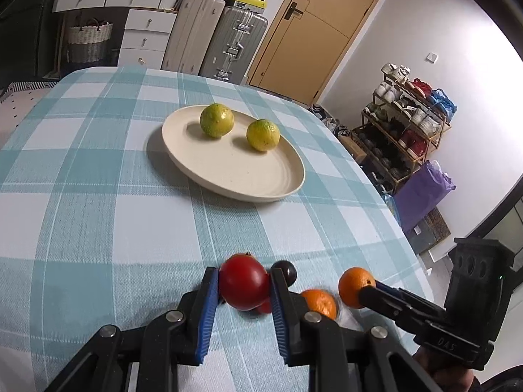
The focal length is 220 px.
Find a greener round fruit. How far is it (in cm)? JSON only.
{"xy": [216, 119], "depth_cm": 27.1}
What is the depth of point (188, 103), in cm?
36.0
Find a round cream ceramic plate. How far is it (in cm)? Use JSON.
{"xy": [224, 165], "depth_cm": 27.5}
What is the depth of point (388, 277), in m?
0.276
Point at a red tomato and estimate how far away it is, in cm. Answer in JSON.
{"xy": [242, 279], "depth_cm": 11.4}
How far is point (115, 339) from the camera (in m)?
0.065
